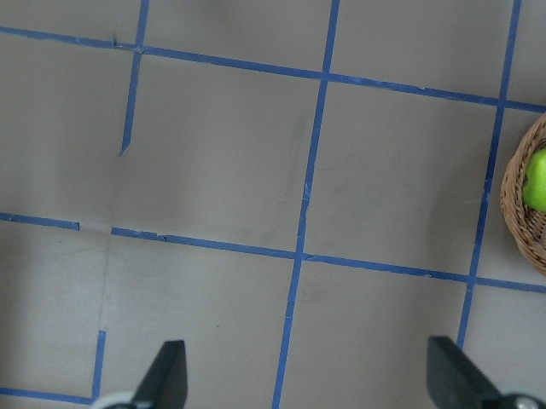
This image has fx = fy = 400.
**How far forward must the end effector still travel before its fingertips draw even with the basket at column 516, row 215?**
302 millimetres

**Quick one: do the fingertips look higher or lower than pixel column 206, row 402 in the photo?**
higher

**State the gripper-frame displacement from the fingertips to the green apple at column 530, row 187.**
right by 286 millimetres, up by 43 millimetres and forward by 311 millimetres

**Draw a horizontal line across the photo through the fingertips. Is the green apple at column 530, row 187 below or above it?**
above

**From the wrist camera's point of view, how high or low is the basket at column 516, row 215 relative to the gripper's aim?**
up by 12 millimetres

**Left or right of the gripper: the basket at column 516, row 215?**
right

